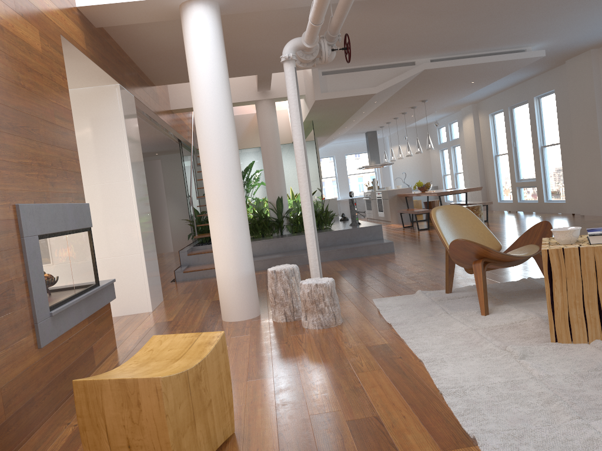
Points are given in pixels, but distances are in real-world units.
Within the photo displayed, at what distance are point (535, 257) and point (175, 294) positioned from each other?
396 centimetres

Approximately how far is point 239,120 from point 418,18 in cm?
747

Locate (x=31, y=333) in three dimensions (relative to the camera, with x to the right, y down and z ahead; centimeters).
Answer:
(-133, 53, 258)

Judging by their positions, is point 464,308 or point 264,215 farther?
point 264,215

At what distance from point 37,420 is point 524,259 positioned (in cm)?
323

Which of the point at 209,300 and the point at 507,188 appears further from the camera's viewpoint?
the point at 507,188

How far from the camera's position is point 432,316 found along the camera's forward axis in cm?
367

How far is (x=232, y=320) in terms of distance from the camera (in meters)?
4.31

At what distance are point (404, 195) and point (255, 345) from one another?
9.14 metres

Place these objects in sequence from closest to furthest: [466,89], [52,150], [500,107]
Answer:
[52,150]
[466,89]
[500,107]

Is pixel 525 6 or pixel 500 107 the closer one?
pixel 525 6

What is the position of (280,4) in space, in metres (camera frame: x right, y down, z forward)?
(-0.18, -1.91, 4.52)

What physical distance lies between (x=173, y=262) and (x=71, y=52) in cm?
640

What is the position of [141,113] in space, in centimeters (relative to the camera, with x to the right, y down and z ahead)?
(-209, -146, 682)

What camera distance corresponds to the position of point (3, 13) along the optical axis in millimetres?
2745

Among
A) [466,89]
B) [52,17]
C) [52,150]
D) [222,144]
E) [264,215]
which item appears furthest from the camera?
[466,89]

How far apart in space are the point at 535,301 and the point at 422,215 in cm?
1077

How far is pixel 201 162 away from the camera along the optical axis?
4321 mm

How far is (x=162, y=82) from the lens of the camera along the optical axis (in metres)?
7.00

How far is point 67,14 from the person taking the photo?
3794mm

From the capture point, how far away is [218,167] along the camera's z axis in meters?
4.23

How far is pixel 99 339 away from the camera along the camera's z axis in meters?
3.56

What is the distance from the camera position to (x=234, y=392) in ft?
8.80
